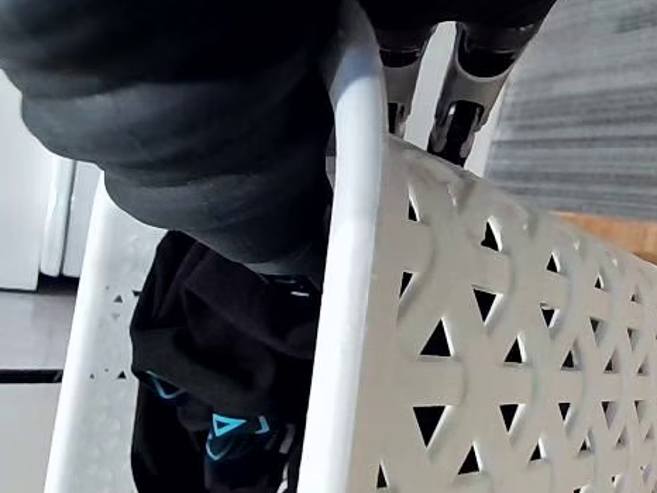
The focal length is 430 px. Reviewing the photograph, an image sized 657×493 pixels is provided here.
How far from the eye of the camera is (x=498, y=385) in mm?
82

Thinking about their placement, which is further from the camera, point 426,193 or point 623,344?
point 623,344

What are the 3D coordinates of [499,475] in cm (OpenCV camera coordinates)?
(3.2, 4.3, 8.2)

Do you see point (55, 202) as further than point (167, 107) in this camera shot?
Yes

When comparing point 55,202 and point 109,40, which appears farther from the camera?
point 55,202

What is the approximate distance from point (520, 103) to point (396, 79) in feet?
2.324

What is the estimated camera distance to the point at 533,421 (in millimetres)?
90

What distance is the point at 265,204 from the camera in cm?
6.4

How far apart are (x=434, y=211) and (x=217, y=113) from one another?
0.035m

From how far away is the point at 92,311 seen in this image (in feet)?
0.719

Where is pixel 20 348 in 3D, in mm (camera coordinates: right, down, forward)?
(-220, 73, 296)

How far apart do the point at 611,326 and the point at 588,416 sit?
24 millimetres

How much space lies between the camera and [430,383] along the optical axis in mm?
68

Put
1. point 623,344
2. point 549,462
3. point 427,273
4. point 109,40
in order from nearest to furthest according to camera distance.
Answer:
point 109,40 < point 427,273 < point 549,462 < point 623,344

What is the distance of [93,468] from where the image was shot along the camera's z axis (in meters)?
0.210

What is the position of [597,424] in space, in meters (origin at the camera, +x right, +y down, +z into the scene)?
(0.067, 0.045, 0.109)

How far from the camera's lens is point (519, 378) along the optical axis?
8.7cm

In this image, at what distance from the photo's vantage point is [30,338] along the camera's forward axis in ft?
1.040

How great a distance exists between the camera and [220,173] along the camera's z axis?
5.6cm

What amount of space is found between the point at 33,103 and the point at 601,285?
124 millimetres

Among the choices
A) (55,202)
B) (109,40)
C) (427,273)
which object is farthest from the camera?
(55,202)

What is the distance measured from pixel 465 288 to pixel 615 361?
0.232ft

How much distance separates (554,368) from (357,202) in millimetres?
70
